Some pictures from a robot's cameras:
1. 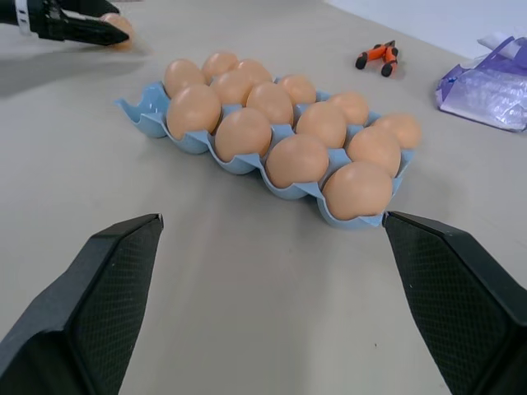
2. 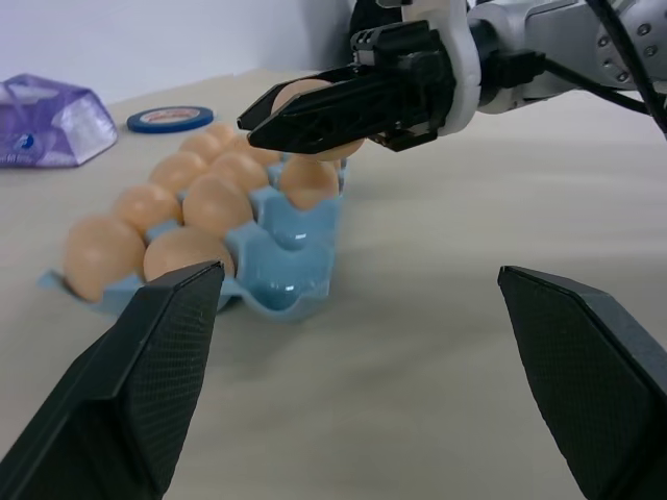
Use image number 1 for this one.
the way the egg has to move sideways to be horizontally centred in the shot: left.
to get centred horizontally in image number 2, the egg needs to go right.
